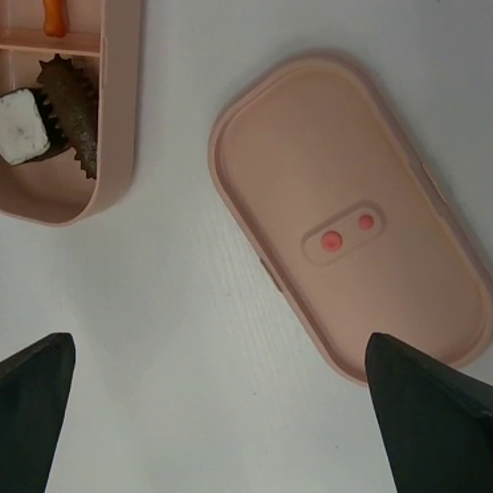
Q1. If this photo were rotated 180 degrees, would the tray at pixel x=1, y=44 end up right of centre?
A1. yes

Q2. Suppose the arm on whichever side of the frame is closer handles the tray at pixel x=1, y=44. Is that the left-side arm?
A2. yes

